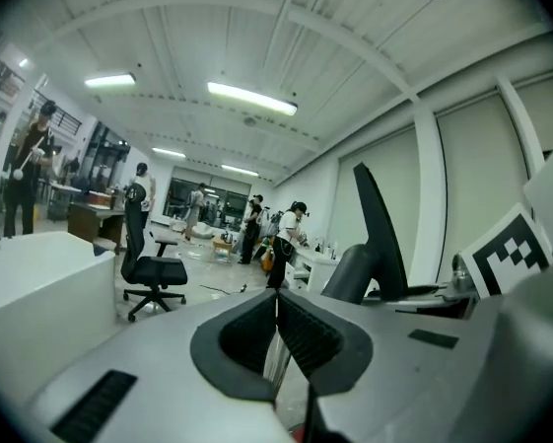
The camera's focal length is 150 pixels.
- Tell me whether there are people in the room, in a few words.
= Yes, there are people.
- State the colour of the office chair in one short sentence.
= The office chair is black.
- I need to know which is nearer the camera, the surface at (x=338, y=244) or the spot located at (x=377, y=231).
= spot located at (x=377, y=231)
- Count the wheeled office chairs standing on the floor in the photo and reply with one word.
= One
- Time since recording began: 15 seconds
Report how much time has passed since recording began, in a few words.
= 15 seconds
